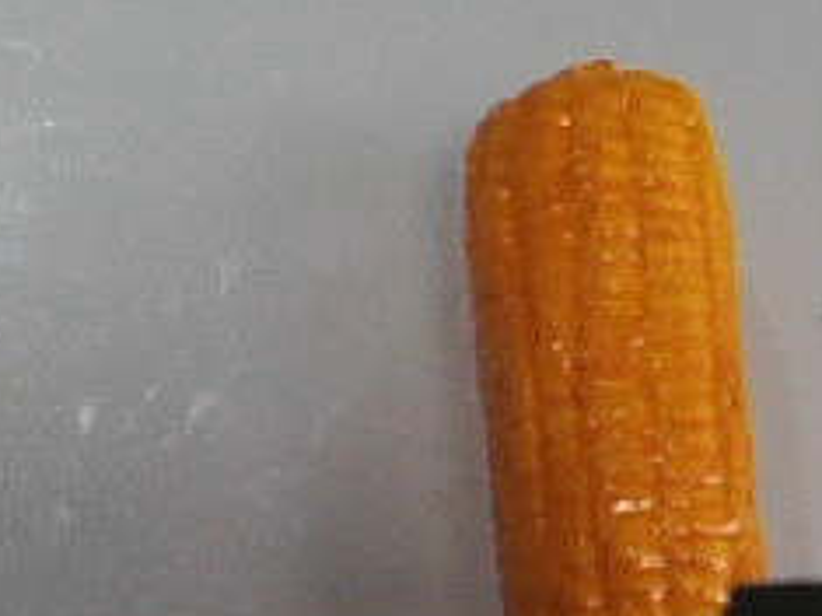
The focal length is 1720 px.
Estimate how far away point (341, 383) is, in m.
0.312
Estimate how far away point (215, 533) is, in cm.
30.1
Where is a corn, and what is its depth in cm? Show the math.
Location: (606, 292)
Edges: (499, 510), (750, 487)
Size in the image = sqrt((750 - 499)^2 + (510 - 487)^2) = 252 px
Physical size: about 3.8 cm
Depth = focal length * physical size / size in the image = 1720 * 3.8 / 252 = 25.9 cm
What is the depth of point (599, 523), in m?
0.256
